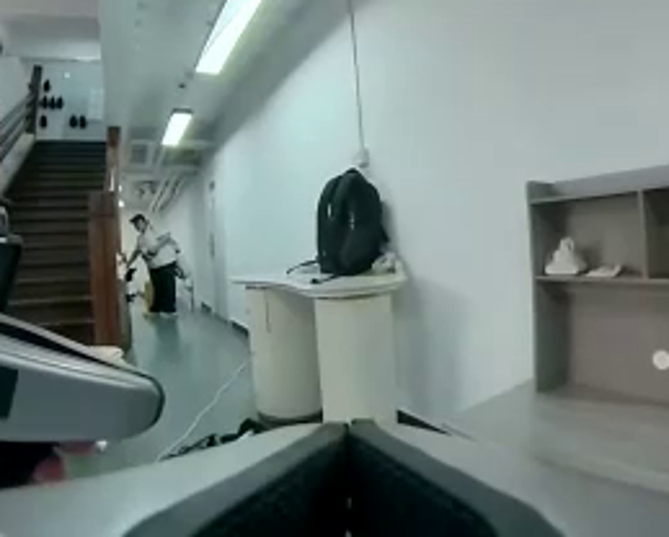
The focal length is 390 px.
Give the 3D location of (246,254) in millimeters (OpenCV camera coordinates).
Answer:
(-848, -131, 3721)

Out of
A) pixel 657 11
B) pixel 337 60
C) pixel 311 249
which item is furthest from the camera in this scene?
pixel 311 249

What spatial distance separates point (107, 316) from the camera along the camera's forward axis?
2143 mm

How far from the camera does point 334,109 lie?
210.8cm

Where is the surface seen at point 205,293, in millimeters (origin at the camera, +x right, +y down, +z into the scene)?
(-1760, 349, 5213)

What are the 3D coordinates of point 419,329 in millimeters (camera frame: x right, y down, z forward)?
(367, 266, 1665)

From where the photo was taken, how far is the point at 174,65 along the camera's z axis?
3.045 meters

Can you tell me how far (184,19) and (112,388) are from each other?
306.8cm

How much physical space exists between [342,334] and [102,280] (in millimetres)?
1606

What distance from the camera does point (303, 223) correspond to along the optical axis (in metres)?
2.581

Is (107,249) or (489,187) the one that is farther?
(107,249)

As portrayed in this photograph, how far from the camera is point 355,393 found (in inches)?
54.07

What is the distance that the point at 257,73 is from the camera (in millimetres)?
3144

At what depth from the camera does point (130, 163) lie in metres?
4.682

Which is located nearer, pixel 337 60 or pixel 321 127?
pixel 337 60

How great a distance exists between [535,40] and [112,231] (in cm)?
233.9

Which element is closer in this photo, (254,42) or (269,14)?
(269,14)

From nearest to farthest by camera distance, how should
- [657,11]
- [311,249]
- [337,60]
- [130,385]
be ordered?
[130,385] < [657,11] < [337,60] < [311,249]

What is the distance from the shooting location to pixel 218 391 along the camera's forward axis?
240.7 centimetres

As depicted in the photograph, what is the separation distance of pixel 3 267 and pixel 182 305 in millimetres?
4170

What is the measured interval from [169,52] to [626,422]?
3.617 m

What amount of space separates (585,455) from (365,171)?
5.062ft

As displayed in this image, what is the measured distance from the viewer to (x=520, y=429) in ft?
2.780
